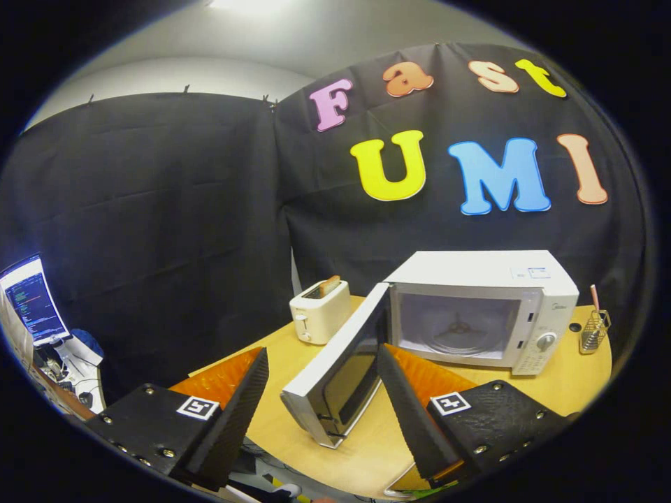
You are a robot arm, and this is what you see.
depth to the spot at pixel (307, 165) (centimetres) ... 106.7
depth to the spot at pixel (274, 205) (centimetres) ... 111.8
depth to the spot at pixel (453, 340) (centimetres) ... 45.9
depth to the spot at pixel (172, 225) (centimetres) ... 74.3
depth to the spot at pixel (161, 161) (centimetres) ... 68.4
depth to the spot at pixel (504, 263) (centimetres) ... 41.8
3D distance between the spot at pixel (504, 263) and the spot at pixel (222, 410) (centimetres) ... 56.3
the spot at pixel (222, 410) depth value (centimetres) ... 6.2
